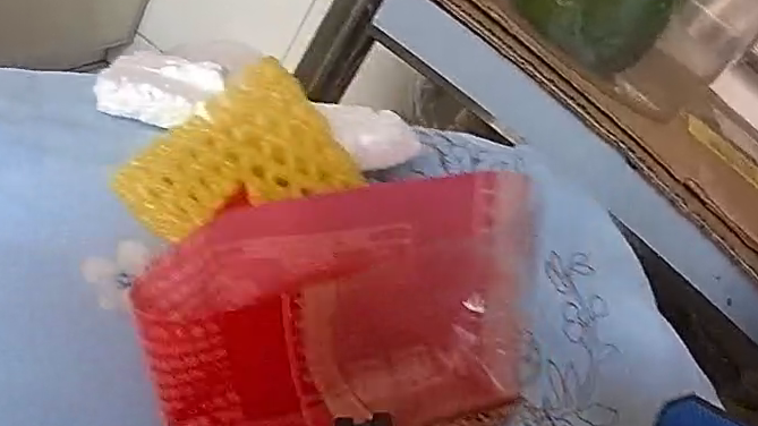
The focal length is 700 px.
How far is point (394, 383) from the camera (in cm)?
13.5
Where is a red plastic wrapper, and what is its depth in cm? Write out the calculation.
Pixel: (290, 318)
Endpoints: (157, 392), (520, 293)
Size in pixels = sqrt((520 - 157)^2 + (392 - 293)^2) = 376 px
Real size ≈ 7.8 cm
Depth = focal length * real size / size in pixels = 700 * 7.8 / 376 = 14.5 cm
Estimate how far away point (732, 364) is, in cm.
41.6
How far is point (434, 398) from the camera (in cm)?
13.5
